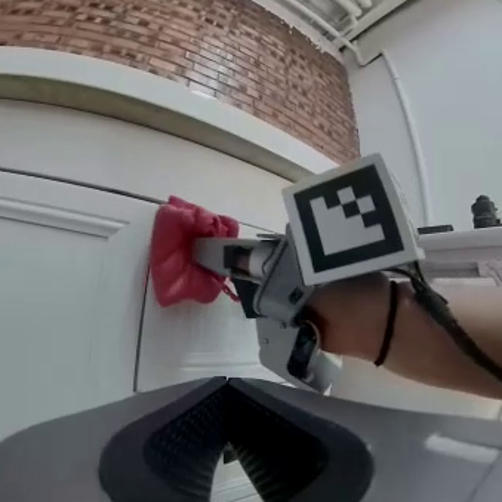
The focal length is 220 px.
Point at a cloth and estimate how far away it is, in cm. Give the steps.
Location: (181, 253)
Endpoints: (193, 302), (195, 205)
Apparent size = sqrt((195 - 193)^2 + (302 - 205)^2) = 97 px
Physical size: about 10.0 cm
Depth = focal length * physical size / apparent size = 220 * 10.0 / 97 = 22.7 cm
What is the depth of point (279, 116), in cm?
92.0
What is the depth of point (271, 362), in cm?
17.2
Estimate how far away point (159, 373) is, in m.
0.238
